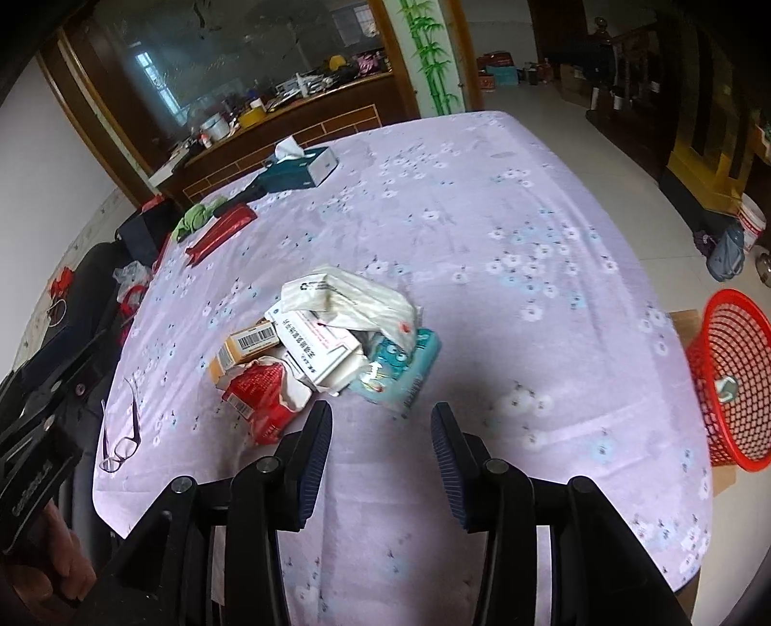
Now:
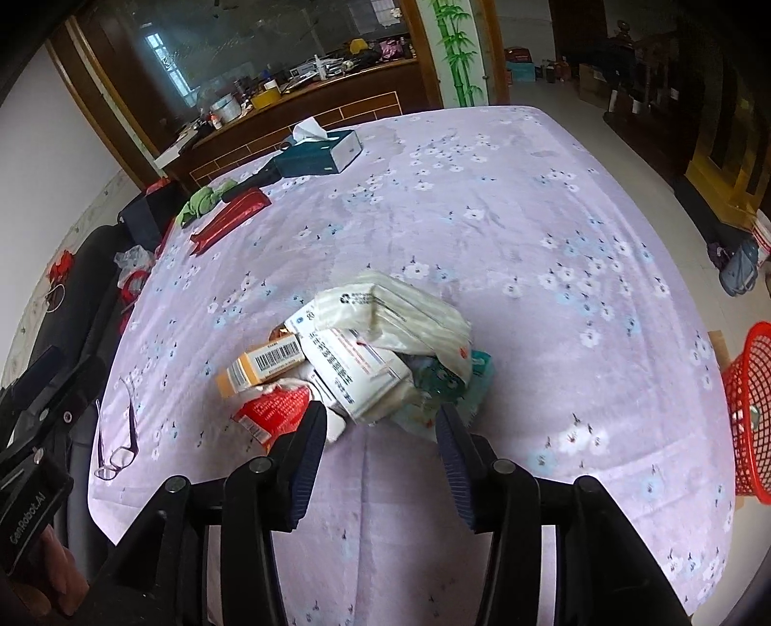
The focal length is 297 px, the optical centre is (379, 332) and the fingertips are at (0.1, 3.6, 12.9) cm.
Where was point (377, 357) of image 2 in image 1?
[334, 334]
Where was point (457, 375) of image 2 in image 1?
[402, 348]
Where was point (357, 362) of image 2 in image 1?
[319, 340]
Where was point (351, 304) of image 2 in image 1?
[308, 290]
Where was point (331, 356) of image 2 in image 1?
[299, 336]
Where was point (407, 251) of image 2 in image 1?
[371, 252]
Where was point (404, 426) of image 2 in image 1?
[359, 393]
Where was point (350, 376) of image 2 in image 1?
[313, 351]
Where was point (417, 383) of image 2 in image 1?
[369, 356]
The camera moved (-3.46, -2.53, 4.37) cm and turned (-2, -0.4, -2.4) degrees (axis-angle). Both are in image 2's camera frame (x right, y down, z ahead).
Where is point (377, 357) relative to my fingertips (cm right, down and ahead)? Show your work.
Same point in image 1: (334, 334)
Lens distortion: small
With the camera's turn undone = (334, 334) rotated by (2, 0.4, 2.4) degrees = (336, 322)
Disparity in x = 336 - 377 = -41 px
Pixels from centre = 336 - 379 = -43 px
Depth = (focal length × move right - pixels from centre × move ahead) / disparity = (297 × (-3.46) - (-43) × 4.37) / (-41) = (-1027.62 - (-187.91)) / (-41) = -839.71 / (-41) = 20.5 cm
Right of the camera = (x - centre x) × depth / focal length = (377 - 379) × 20.5 / 297 = -0.1 cm
Down from the camera = (y - centre y) × depth / focal length = (357 - 332) × 20.5 / 297 = 1.7 cm
Offset = (right, down, depth) - fingertips = (-0.1, 1.7, 20.5) - (0.1, 3.6, 12.9) = (-0.2, -1.9, 7.6) cm
Between the fingers? no
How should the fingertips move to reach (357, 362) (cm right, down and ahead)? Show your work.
Same point in image 1: (319, 340)
Lens distortion: small
With the camera's turn undone = (319, 340) rotated by (2, 0.4, 2.4) degrees = (321, 327)
Disparity in x = 321 - 357 = -36 px
Pixels from centre = 321 - 379 = -58 px
Depth = (focal length × move right - pixels from centre × move ahead) / disparity = (297 × (-3.46) - (-58) × 4.37) / (-36) = (-1027.62 - (-253.46)) / (-36) = -774.16 / (-36) = 21.5 cm
Right of the camera = (x - centre x) × depth / focal length = (357 - 379) × 21.5 / 297 = -1.6 cm
Down from the camera = (y - centre y) × depth / focal length = (362 - 332) × 21.5 / 297 = 2.2 cm
Offset = (right, down, depth) - fingertips = (-1.6, 2.2, 21.5) - (0.1, 3.6, 12.9) = (-1.7, -1.4, 8.6) cm
Between the fingers? no
